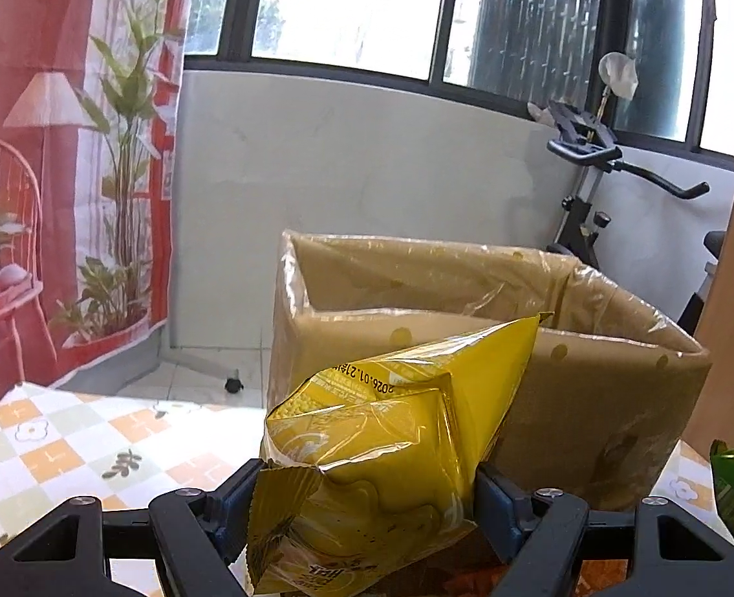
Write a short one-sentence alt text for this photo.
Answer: A robotic gripper grasps a yellow snack packet beside an open, plastic-lined box.
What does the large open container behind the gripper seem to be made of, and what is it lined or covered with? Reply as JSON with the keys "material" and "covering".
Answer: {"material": "cardboard", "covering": "clear plastic"}
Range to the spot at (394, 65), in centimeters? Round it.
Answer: 163
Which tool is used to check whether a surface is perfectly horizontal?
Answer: A spirit level
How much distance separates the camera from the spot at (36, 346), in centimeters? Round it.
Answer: 91
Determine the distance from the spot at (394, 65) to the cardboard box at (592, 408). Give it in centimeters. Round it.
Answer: 165
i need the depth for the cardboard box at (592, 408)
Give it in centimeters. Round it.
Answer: 26
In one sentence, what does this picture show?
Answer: A black two-fingered gripper holds a shiny packet in front of an open box on a patterned tablecloth, with an exercise bike and windows in the background.
